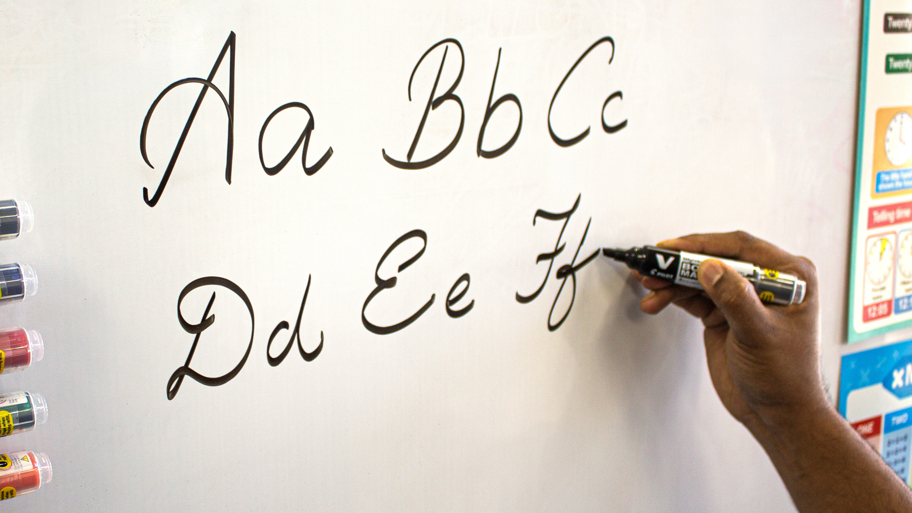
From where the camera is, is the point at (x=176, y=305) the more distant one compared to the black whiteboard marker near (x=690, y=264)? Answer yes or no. no
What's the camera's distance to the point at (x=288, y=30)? Its depth is about 43.0 cm.
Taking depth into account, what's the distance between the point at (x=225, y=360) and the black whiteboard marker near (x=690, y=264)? Approximately 25.0 cm.
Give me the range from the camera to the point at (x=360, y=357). Estimated at 46.6 cm.
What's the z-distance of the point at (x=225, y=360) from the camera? Depth: 43.4 cm.
